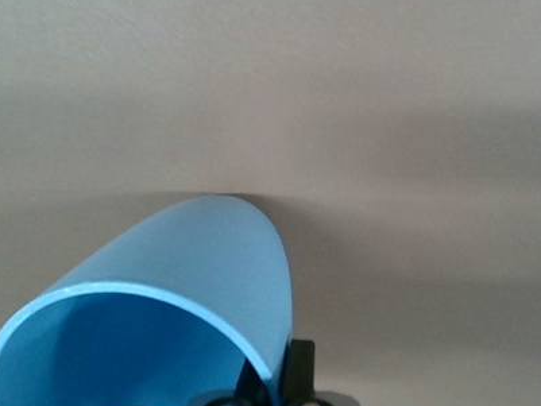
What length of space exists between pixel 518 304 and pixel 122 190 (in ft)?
0.597

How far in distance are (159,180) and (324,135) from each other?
7.4 centimetres

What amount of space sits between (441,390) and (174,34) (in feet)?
0.652

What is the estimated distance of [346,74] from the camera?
8.10 inches

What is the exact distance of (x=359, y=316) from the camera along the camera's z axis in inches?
9.32

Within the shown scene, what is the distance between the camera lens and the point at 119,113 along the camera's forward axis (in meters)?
0.224

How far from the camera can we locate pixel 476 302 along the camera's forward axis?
0.227 meters

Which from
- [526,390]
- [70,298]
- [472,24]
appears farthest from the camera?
[526,390]

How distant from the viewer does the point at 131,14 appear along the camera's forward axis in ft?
0.692

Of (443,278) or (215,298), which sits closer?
(215,298)

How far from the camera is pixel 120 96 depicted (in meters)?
0.222

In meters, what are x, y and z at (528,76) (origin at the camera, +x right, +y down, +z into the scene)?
(0.102, -0.050, 0.196)

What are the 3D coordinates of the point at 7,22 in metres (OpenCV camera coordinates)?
(-0.107, -0.074, 0.219)

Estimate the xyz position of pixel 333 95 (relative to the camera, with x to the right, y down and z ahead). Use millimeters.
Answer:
(26, -44, 209)

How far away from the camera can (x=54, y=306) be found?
15.9 cm

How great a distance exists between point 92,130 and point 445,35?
0.495ft

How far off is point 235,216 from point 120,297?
5.4cm

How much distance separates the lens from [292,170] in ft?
0.725

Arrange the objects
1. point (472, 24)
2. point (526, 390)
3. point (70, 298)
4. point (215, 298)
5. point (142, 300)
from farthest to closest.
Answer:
1. point (526, 390)
2. point (142, 300)
3. point (472, 24)
4. point (70, 298)
5. point (215, 298)

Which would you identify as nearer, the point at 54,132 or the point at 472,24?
the point at 472,24

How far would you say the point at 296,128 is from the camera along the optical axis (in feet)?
0.706

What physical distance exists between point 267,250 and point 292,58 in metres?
0.078
